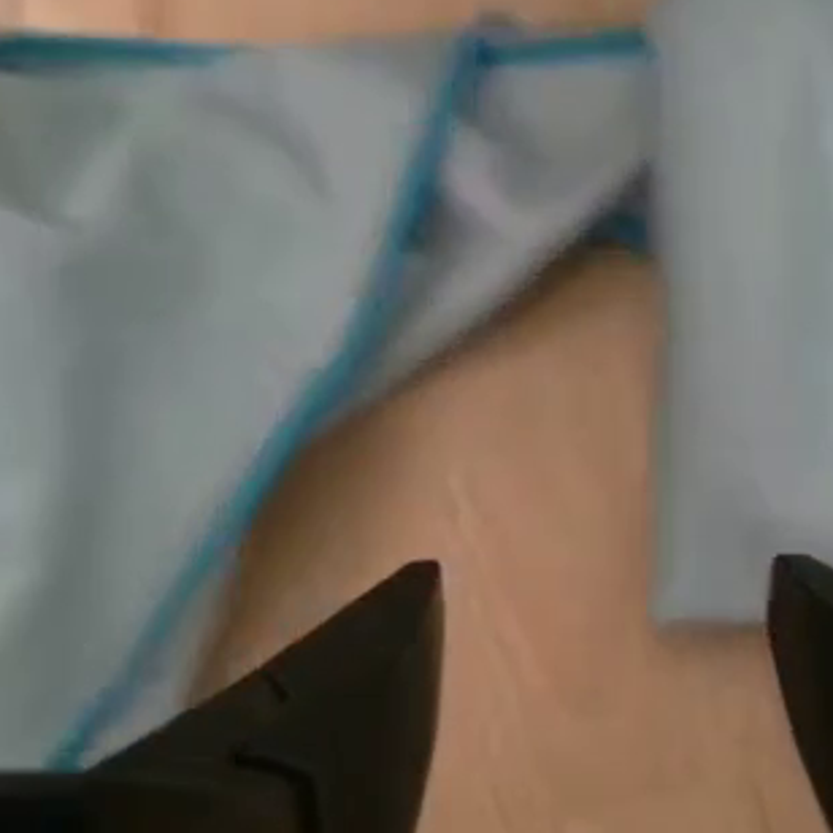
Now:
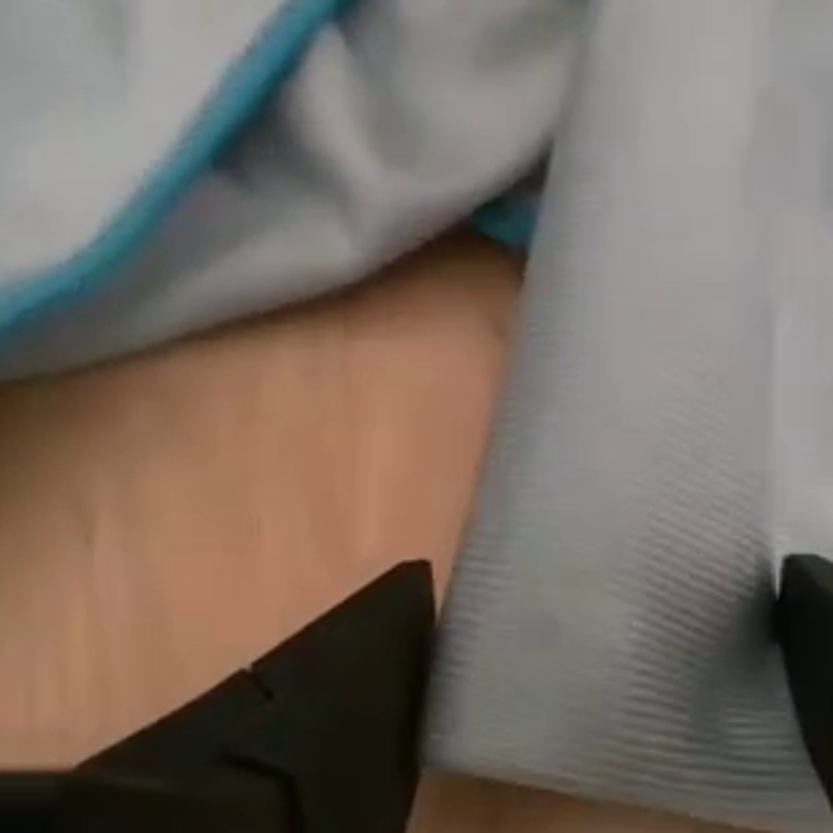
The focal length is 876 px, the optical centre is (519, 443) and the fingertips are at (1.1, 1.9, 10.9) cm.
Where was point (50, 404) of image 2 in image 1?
[371, 431]
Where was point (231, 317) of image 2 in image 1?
[446, 345]
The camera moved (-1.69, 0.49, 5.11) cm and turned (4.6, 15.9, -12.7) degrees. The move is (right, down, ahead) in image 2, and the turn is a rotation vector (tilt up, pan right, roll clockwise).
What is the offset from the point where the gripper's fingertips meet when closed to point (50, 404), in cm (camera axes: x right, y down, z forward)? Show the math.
In image 1: (371, 431)
Lens distortion: too large to triangulate
Estimated depth ≈ 12.5 cm
Right of the camera = (x − centre x) × depth / focal length = (50 − 519) × 12.5 / 876 = -6.7 cm
Down from the camera = (y − centre y) × depth / focal length = (404 − 443) × 12.5 / 876 = -0.6 cm
From the fingertips = (right, down, depth) − fingertips = (-6.7, -0.6, 12.5) − (1.1, 1.9, 10.9) = (-7.8, -2.5, 1.6) cm
Between the fingers? no
